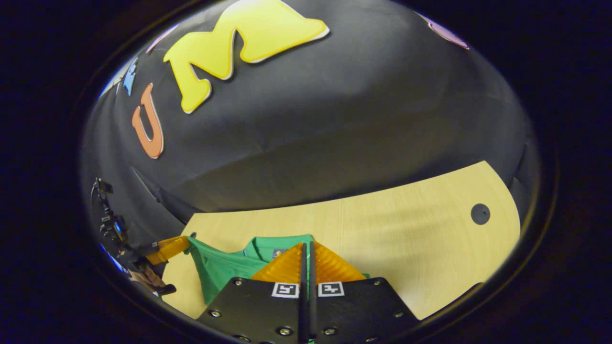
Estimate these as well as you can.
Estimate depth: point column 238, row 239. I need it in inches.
13.7

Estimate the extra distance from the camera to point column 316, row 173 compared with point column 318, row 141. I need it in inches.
2.0

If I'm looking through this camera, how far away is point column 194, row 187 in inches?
16.3

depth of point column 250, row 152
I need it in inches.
11.5

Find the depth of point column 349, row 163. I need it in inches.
11.0

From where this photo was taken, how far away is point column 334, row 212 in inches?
12.5

